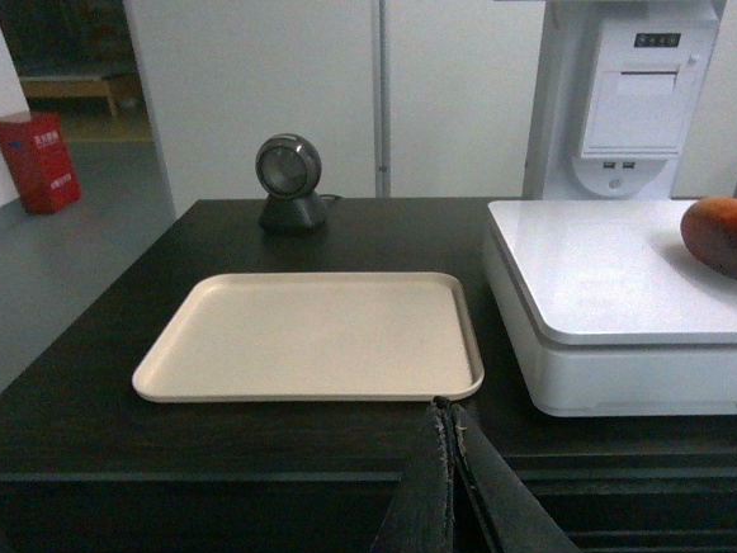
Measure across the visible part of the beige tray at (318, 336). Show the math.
Real span ≈ 29.8 cm
Edges: (158, 338), (473, 336)
Apparent span = √((473 - 158)² + (338 - 336)²) = 315 px
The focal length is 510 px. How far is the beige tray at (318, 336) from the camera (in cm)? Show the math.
Depth = focal length · real span / apparent span = 510 · 29.8 / 315 = 48.2 cm
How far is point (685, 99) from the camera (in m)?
0.56
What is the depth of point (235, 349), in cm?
48.6
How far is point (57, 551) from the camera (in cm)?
40.8
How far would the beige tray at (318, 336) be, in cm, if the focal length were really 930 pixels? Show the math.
Depth = focal length · real span / apparent span = 930 · 29.8 / 315 = 88.0 cm
